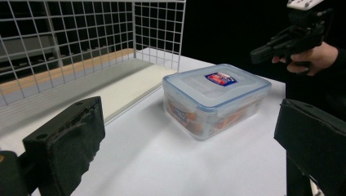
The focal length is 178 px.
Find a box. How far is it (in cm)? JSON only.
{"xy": [216, 98], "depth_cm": 27.6}
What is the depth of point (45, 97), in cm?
33.1
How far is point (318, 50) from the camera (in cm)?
36.0
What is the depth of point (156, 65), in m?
0.519
